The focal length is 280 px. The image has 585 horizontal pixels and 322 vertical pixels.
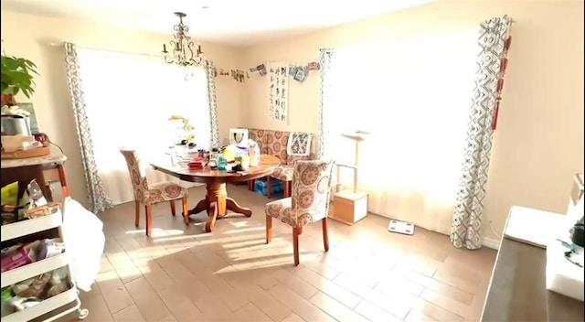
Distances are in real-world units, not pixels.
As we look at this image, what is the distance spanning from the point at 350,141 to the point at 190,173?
1953 millimetres

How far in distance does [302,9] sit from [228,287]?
2584 mm

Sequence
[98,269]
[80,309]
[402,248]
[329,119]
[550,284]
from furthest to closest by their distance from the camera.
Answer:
1. [329,119]
2. [402,248]
3. [98,269]
4. [80,309]
5. [550,284]

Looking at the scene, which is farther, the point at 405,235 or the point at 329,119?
the point at 329,119

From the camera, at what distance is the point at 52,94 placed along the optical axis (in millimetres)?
3127

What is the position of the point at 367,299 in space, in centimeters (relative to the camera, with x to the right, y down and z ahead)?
(52, 95, 192)

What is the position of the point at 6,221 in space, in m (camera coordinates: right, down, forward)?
(-1.43, 0.30, 1.39)

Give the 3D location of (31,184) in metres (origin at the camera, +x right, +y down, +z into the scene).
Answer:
(-1.48, 0.13, 1.58)

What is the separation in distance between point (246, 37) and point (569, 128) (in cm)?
376

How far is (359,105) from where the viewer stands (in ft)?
10.9

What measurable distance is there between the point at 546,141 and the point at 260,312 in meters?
2.32

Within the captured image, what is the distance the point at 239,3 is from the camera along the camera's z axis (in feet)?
8.44

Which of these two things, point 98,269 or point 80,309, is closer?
point 80,309

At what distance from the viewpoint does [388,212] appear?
3271 mm

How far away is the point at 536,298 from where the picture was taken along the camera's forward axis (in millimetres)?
1017

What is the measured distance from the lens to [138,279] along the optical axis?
2143mm

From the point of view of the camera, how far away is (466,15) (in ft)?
7.92

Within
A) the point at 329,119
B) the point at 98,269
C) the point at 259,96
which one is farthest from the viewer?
the point at 259,96

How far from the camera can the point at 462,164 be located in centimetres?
254

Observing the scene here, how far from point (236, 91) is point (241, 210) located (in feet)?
7.79

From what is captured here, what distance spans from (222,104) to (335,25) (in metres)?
2.26

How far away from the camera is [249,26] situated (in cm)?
332

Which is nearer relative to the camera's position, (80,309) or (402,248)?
(80,309)
